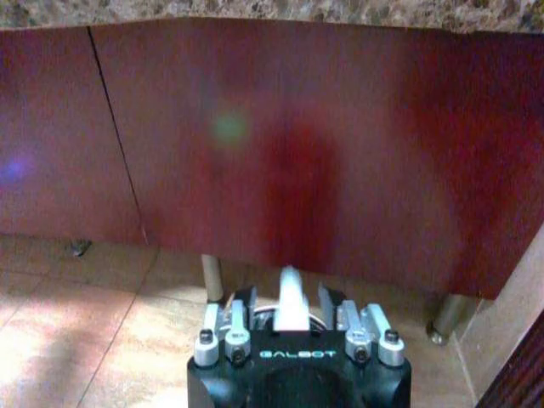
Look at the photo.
How far away does the spot at (x=2, y=70) sit from the point where this was shot (m)? A rough figure will do. Digits only. 0.48
Roughly how far is the spot at (x=64, y=185) from the spot at (x=2, y=70) in the actual scene (m)? A rough figure will do. Digits only. 0.18
depth check: the spot at (x=440, y=53) beyond the spot at (x=69, y=362)? True or false? false
Next, the distance between the spot at (x=69, y=362) and the spot at (x=48, y=369). Use m. A rough figure will do. Digits only. 0.04
How far away does the spot at (x=48, y=369) sit from the point where this was shot (m)? A rough figure will do. Digits only. 0.68
What distance separates the spot at (x=64, y=185) from the camera (m)? A rough figure will do. Digits only. 0.59
